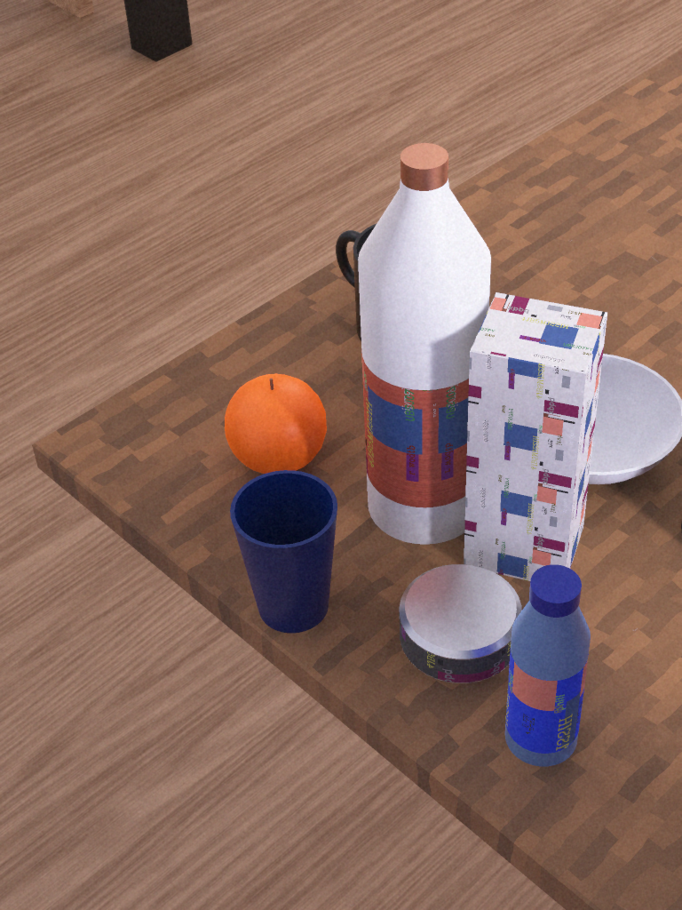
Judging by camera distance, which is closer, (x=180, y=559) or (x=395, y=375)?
(x=395, y=375)

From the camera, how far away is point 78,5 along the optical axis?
3.25 metres

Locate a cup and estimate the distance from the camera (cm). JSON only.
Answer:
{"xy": [289, 568], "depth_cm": 95.6}

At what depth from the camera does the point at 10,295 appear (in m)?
2.53

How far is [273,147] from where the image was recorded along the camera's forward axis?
9.322 feet

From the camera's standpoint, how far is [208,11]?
3.27m

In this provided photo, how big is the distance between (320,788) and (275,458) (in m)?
0.80

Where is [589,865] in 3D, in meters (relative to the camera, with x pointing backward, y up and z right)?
(-0.877, -0.252, 0.153)

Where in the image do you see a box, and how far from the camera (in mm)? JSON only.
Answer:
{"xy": [530, 433], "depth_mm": 942}

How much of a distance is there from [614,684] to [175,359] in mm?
489

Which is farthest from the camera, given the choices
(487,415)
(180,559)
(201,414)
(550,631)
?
(201,414)

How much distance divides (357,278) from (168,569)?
301 mm

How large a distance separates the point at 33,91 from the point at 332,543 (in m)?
2.33

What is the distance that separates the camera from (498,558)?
1037 mm

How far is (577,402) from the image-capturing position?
0.91 metres

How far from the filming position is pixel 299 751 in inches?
71.42

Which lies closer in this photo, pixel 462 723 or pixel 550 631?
pixel 550 631

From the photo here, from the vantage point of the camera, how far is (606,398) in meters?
1.16

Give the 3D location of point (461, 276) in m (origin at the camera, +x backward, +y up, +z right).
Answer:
(-0.914, 0.114, 0.077)
